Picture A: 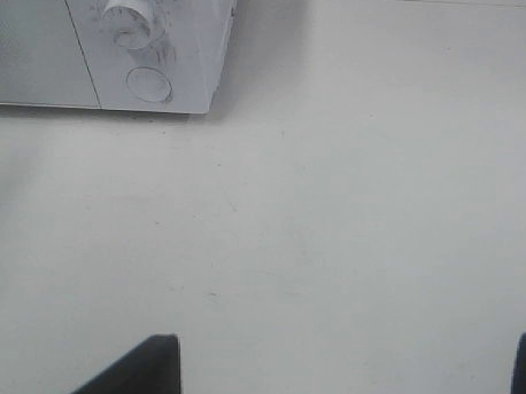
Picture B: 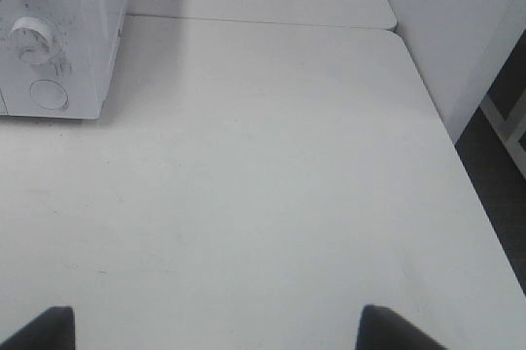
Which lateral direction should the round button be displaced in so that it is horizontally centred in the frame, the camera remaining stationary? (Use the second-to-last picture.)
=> Right.
